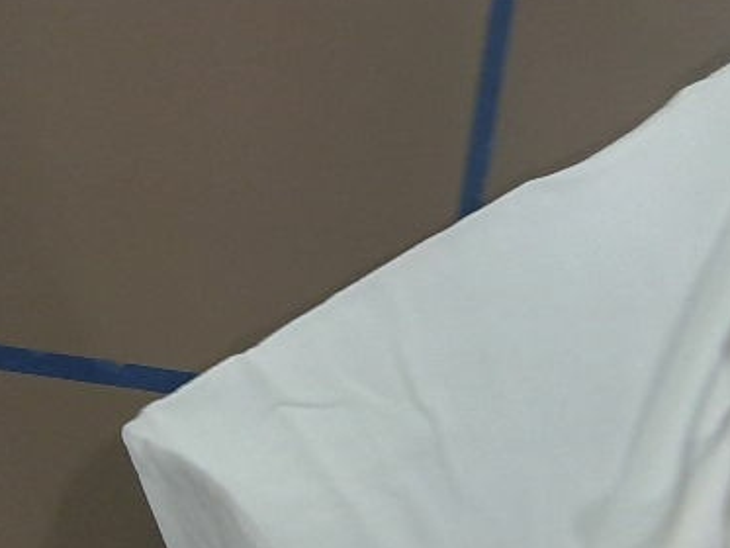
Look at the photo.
Prompt: Would point (x=607, y=79) be more than 500 mm from the camera in this shot? Return a boolean.
Response: False

Prompt: How far is point (x=484, y=243) from me, looking through this camera? I need it in millimetres. A rough figure will do.
Response: ~388 mm

Prompt: Point (x=94, y=521) — depth? I need it in millimetres. A rough figure will do.
Response: ~360 mm

Prompt: What's the range from the camera to point (x=182, y=370)? I need it in millimetres. A rough figure will do.
Response: ~369 mm

Prompt: Using depth, how far is point (x=607, y=79) from point (x=235, y=382)? I need it in millimetres. A rough figure will do.
Response: ~203 mm

Prompt: At what distance from the camera does point (x=186, y=165) appear? I need it in millimetres. A rough figure will do.
Response: ~373 mm

Prompt: Please report the distance between the lens and point (x=235, y=382). I need it in millimetres. A rough figure will do.
Response: ~370 mm

